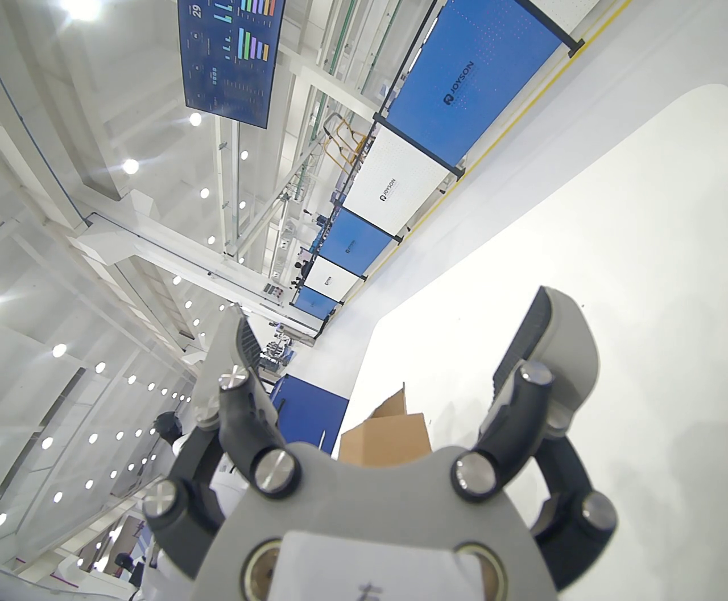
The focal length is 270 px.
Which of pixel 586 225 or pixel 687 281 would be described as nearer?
pixel 687 281

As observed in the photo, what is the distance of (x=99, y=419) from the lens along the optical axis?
16.637 ft

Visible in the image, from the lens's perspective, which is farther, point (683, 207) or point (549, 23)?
point (549, 23)

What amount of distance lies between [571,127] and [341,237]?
3.53 meters

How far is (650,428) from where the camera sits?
22.6cm

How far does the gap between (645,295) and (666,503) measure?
0.19 meters

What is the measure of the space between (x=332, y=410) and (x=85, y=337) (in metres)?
5.57

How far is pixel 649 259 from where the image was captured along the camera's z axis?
29.7 centimetres

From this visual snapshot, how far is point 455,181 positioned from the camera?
3655mm

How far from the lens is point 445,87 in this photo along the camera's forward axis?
2.64 m

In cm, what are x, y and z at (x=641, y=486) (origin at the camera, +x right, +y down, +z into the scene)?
(21.7, 15.8, 21.0)

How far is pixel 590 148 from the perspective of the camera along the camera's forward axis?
153.5cm

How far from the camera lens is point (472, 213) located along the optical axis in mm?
2582

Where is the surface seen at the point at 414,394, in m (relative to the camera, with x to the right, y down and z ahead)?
(0.089, 0.220, 0.588)

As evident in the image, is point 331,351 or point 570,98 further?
point 331,351

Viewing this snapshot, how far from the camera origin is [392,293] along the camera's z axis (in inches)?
138.73

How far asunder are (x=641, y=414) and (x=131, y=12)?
4.82 meters

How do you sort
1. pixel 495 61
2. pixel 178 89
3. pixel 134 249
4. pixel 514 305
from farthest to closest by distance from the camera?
pixel 134 249 > pixel 178 89 > pixel 495 61 > pixel 514 305

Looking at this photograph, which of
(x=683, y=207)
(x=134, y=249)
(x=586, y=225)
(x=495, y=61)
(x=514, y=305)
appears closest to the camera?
(x=683, y=207)

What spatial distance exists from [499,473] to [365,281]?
5.50 meters

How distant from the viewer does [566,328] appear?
80mm

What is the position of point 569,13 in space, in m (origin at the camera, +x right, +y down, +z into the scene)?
(1.474, -2.119, 1.928)

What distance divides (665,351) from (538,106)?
3159mm
